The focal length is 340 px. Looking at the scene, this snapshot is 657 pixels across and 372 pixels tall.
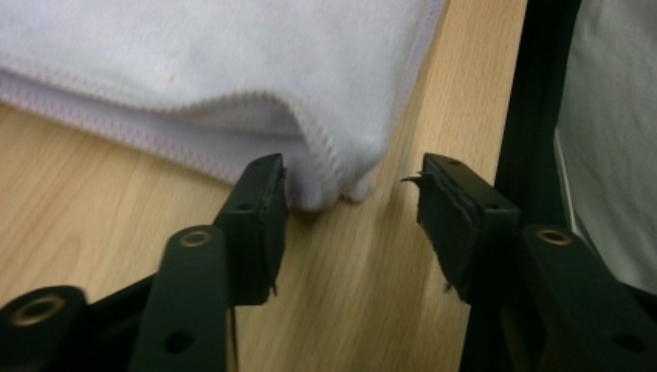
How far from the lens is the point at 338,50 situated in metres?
0.115

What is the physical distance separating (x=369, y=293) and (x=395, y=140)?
0.055 meters

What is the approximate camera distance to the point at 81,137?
0.401ft

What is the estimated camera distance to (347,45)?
0.379 ft

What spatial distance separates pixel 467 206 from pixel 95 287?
11.3 centimetres

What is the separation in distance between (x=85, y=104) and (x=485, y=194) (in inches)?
4.59

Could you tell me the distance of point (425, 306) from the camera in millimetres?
105

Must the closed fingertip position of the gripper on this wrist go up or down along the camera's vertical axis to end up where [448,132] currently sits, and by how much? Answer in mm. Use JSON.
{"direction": "up", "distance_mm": 22}

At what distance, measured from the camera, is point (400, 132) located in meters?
0.123

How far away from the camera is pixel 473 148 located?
0.122 meters

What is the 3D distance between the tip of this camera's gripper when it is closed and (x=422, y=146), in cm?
3.1

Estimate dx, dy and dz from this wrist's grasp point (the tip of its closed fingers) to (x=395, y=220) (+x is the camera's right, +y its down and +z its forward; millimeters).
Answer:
(13, 10, 2)

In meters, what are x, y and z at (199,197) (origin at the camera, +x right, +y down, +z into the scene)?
(-0.044, 0.004, 0.115)

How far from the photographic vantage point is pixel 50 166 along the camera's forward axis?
119 millimetres

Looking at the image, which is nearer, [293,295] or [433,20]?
[293,295]

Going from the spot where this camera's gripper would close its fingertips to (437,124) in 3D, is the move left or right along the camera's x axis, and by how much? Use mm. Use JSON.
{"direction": "right", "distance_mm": 31}

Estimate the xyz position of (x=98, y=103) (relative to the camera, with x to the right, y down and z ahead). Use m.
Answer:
(-0.071, -0.026, 0.102)

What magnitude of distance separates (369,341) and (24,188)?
0.128 m

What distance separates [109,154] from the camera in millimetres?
120

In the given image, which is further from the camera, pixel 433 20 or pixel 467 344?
pixel 433 20

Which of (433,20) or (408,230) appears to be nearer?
(408,230)

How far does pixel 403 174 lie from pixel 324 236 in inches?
1.39

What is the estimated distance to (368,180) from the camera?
116 millimetres

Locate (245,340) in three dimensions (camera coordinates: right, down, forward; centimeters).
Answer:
(-2.5, 4.7, 10.1)

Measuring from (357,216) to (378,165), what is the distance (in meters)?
0.020
